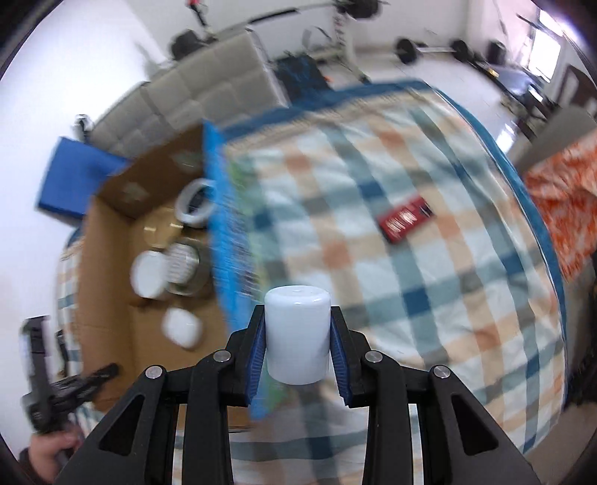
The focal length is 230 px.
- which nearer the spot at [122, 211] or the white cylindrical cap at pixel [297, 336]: the white cylindrical cap at pixel [297, 336]
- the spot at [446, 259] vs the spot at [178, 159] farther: the spot at [178, 159]
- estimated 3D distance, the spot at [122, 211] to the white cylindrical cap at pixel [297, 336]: 0.427 metres
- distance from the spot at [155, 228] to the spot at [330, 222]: 0.265 metres
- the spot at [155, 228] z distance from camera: 0.312 metres
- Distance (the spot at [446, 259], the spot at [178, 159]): 0.391 metres
